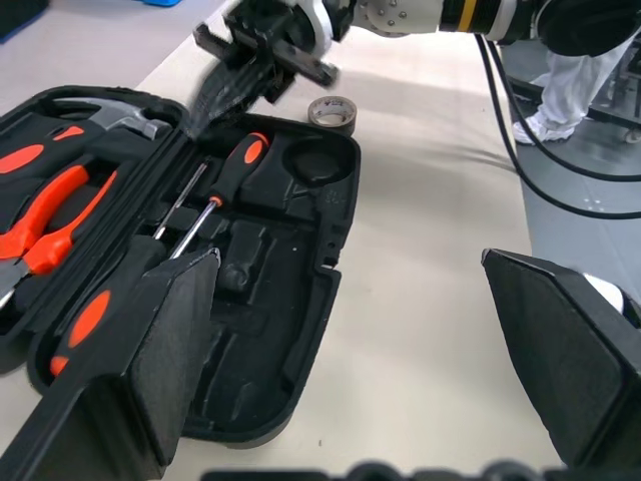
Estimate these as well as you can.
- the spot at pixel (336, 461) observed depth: 19.2 cm
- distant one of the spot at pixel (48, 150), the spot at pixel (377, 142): The spot at pixel (377, 142)
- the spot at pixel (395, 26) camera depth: 30.0 cm
